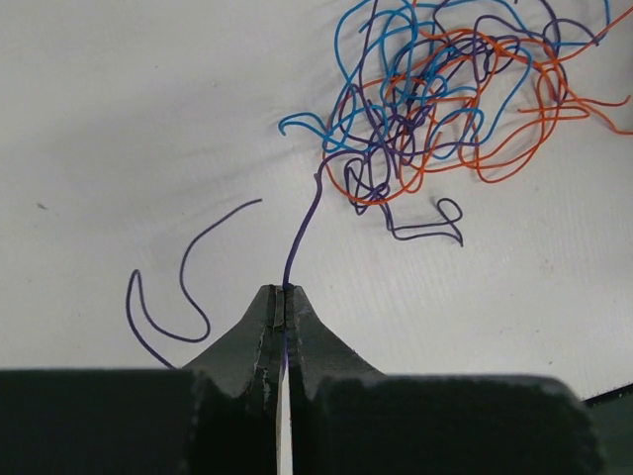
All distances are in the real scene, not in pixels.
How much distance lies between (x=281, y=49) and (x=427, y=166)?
4.64 inches

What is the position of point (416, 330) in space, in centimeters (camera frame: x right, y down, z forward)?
(7.0, 6.6, 30.8)

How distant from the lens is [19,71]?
24.3 centimetres

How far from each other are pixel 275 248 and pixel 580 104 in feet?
0.721

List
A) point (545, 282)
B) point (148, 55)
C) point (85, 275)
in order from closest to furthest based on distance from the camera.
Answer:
point (148, 55), point (85, 275), point (545, 282)

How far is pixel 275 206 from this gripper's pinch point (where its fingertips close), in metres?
0.136

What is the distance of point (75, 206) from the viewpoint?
262 mm

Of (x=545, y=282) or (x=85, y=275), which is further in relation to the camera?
(x=545, y=282)

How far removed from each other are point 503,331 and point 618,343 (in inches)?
3.62

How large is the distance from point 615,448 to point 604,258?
0.530 ft

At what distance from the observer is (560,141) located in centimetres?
29.2

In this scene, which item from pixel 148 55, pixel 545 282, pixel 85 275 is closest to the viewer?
pixel 148 55

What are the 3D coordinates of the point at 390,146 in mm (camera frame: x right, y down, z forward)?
(47, -58, 278)

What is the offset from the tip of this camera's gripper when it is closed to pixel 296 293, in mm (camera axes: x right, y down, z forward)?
(4, -3, -17)

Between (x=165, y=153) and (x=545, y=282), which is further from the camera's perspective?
(x=545, y=282)

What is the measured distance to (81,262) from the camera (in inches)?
10.61

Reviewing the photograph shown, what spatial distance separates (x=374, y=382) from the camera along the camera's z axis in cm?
3.4

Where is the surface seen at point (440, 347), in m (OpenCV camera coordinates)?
(0.089, 0.079, 0.314)

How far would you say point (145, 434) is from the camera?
0.098 feet

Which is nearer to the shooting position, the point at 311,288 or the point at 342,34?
the point at 342,34

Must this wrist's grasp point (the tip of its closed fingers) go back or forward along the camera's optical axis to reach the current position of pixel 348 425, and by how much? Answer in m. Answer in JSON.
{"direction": "back", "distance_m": 0.117}

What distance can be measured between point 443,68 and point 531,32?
6.0cm

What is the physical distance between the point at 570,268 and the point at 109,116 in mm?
325

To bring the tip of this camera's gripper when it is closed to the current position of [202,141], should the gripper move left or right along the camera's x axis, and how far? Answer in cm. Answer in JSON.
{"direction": "left", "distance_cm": 6.1}

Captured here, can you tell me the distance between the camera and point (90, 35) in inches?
9.58

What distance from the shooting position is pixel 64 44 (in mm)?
243

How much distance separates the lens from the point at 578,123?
290mm
